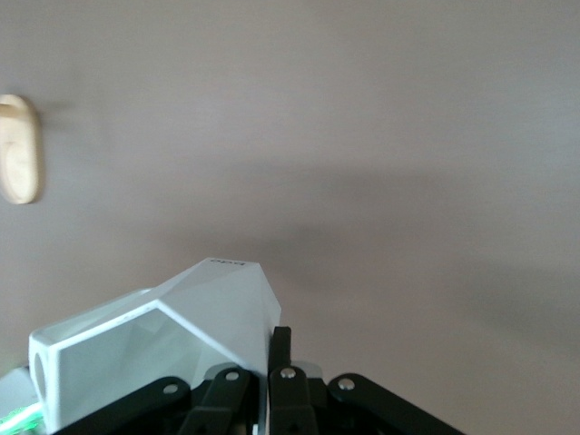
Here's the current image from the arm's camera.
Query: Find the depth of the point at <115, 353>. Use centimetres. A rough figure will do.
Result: about 16 centimetres
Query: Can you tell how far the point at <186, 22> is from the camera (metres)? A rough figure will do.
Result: about 0.47 metres
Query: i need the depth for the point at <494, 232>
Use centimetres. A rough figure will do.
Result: about 34 centimetres
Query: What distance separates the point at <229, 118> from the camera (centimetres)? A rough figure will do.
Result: about 47 centimetres
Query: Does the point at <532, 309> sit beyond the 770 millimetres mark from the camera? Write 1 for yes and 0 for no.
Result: 0
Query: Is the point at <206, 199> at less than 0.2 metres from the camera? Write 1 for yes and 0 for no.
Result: 0
